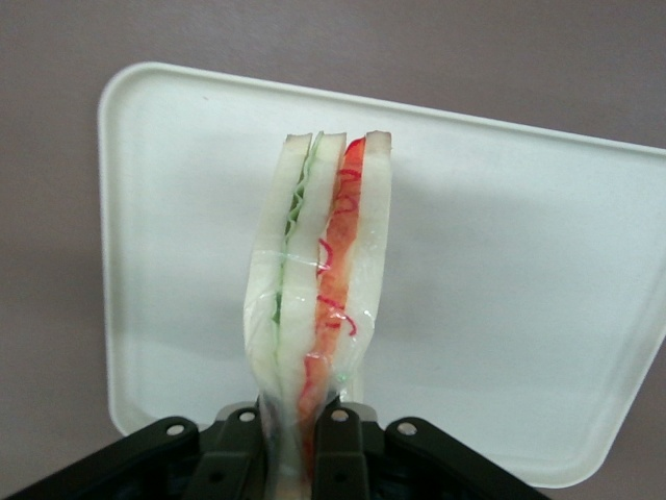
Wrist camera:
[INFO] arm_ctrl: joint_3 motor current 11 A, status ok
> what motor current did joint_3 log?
11 A
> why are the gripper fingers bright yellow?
They aren't yellow, the gripper fingers are black.
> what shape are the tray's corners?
rounded
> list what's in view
wrapped sandwich, white tray, black gripper fingers, brownish-grey surface
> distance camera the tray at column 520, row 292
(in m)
0.275 metres
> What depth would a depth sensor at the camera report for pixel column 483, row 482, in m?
0.089 metres
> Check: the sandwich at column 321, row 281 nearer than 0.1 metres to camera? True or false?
false
